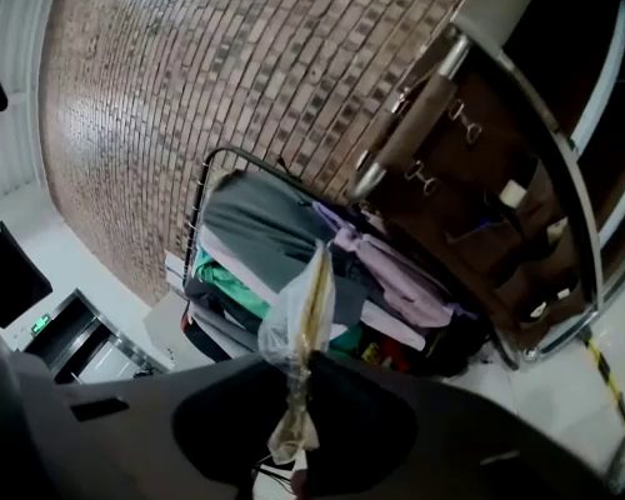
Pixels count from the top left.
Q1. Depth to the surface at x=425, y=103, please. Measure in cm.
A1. 18.8 centimeters

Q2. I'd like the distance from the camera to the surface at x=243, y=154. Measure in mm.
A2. 556 millimeters

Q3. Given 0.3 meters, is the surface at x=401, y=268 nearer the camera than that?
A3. No

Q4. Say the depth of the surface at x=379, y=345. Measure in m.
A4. 0.916 meters

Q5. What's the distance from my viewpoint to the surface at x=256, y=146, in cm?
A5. 73.1 centimeters

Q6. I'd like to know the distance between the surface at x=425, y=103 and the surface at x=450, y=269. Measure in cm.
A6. 32.5 centimeters

